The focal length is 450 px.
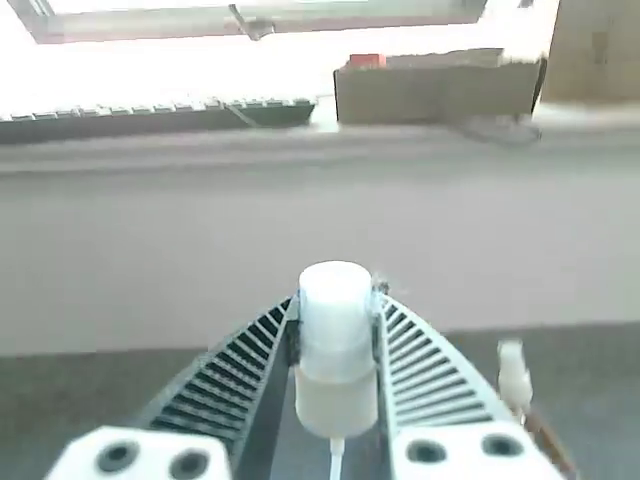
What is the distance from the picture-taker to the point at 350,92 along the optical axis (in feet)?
1.38

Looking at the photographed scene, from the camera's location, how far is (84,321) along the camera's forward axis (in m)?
0.55

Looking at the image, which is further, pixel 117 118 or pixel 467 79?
pixel 117 118

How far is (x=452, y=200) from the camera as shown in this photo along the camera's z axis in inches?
20.23

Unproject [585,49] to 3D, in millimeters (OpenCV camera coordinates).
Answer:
(273, -194, 464)

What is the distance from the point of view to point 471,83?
400mm

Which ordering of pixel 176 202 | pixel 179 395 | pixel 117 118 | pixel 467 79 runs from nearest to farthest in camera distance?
pixel 179 395 < pixel 467 79 < pixel 117 118 < pixel 176 202

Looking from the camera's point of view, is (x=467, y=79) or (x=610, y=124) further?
(x=610, y=124)

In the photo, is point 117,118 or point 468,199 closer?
point 117,118

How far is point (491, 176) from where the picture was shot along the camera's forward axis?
0.50m

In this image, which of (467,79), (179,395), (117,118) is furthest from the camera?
(117,118)

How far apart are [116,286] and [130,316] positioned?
44 millimetres

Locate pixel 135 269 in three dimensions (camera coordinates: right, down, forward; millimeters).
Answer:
(-215, 36, 528)

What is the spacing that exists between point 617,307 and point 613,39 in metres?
0.33

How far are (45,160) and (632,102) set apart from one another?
2.048 feet

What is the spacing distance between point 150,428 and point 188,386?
1.4 cm

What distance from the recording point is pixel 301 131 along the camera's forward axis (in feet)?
1.50

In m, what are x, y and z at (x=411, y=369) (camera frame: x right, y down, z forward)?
(0.020, 0.029, 0.099)

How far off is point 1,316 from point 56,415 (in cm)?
15.9

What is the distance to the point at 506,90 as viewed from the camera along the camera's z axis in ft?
1.31

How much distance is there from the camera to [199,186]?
0.49 m

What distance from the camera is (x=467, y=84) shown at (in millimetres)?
401

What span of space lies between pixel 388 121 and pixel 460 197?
139 millimetres
